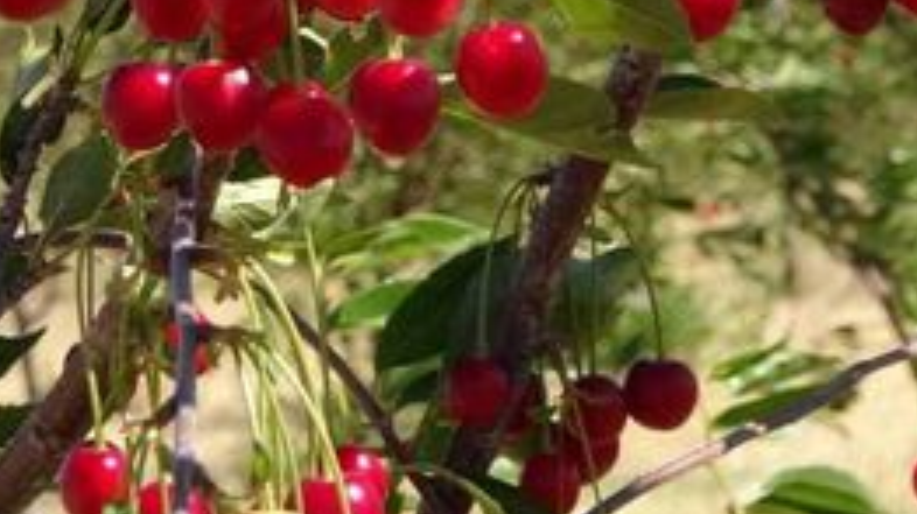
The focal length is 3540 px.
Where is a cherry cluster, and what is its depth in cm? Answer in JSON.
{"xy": [572, 421], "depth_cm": 72.2}
